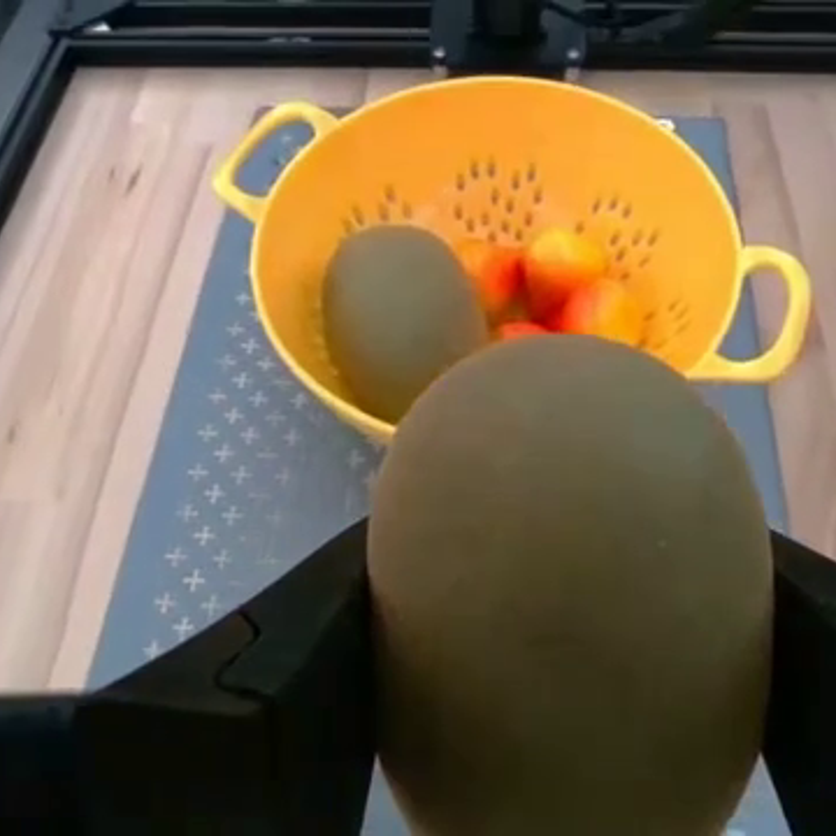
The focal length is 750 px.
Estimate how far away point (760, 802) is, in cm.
22.0
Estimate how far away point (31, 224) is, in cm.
53.8
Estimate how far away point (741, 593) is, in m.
0.08
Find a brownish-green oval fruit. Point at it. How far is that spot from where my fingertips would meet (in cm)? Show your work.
Where the fingertips would meet: pixel (561, 556), depth ≈ 11.0 cm
Brownish-green oval fruit: pixel (570, 579), depth ≈ 7.3 cm
Forward = object depth − fingertip depth = 7.3 − 11.0 = -3.7 cm
Right of the fingertips ≈ -0.2 cm
Down from the fingertips ≈ -0.4 cm
Total distance = √(forward² + right² + down²) = √((-3.7)² + (-0.2)² + (-0.4)²) = 3.7 cm
